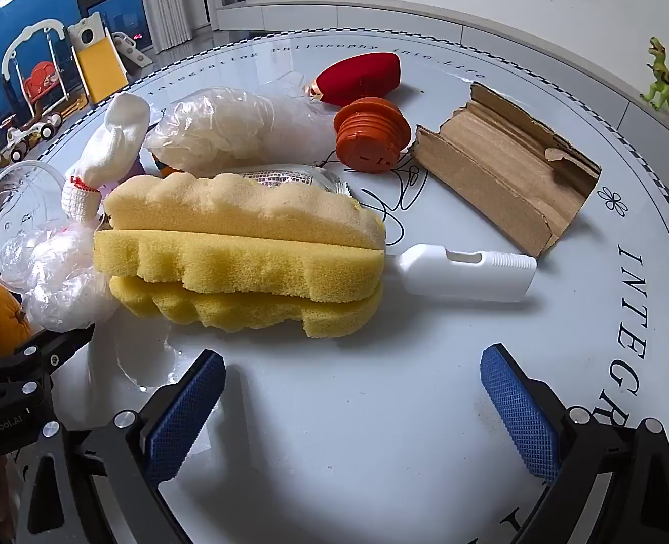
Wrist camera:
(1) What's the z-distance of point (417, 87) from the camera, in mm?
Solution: It's 256 mm away.
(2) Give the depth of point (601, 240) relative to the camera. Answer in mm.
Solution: It's 142 mm away.
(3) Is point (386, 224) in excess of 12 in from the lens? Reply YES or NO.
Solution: NO
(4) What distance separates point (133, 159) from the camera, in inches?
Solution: It's roughly 4.8 in from the lens.
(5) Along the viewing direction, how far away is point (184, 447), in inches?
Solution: It's 2.9 in away.
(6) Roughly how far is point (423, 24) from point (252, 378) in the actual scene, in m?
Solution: Around 1.324 m, point to point.
